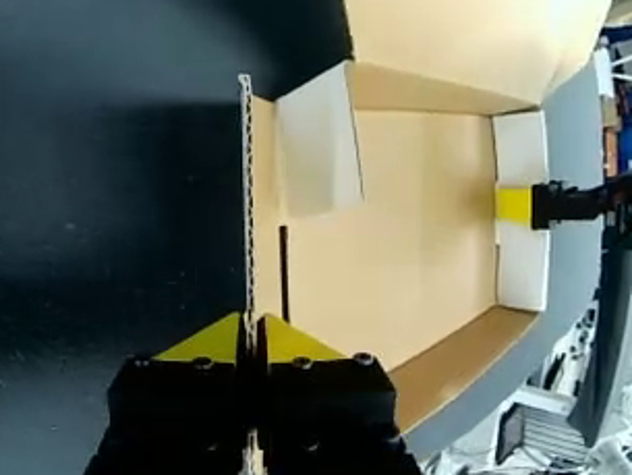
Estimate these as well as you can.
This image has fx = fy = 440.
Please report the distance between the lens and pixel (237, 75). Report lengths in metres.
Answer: About 0.151 metres.
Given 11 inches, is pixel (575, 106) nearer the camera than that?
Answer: No.
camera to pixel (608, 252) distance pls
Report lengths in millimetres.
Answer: About 1056 millimetres.
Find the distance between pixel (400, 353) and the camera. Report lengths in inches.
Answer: About 9.1 inches.
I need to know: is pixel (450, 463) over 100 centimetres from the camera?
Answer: Yes.
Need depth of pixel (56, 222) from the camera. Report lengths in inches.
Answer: About 4.6 inches.
